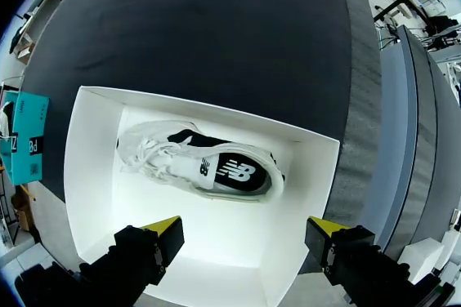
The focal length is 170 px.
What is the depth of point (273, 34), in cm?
31.1
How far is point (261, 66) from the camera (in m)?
0.314
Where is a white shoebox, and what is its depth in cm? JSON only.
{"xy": [236, 264], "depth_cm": 33.1}
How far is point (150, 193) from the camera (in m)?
0.307
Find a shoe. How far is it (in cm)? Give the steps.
Position in the image: (209, 166)
Endpoints: (192, 192), (209, 136)
Span in pixels = sqrt((209 - 192)^2 + (192 - 136)^2) = 59 px
Real span: about 8.5 cm
Distance = focal length * real span / span in pixels = 170 * 8.5 / 59 = 24.5 cm
